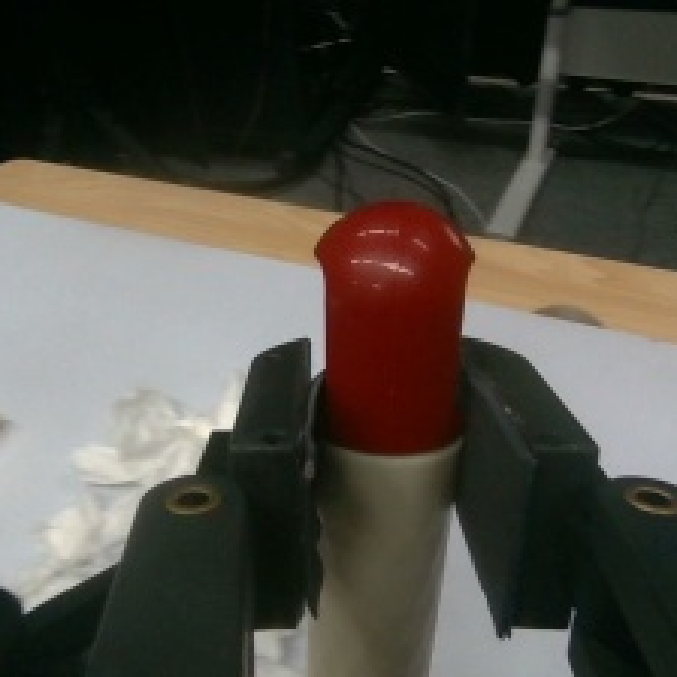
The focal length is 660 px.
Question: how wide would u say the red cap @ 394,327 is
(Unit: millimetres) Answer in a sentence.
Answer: Edge to edge, the red cap @ 394,327 spans 17 millimetres.

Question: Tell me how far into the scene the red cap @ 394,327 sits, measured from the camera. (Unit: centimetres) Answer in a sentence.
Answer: The red cap @ 394,327 appears at a camera distance of 8.3 centimetres.

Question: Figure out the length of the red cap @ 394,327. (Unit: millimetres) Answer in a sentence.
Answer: In real life, the red cap @ 394,327 is about 33 millimetres long.

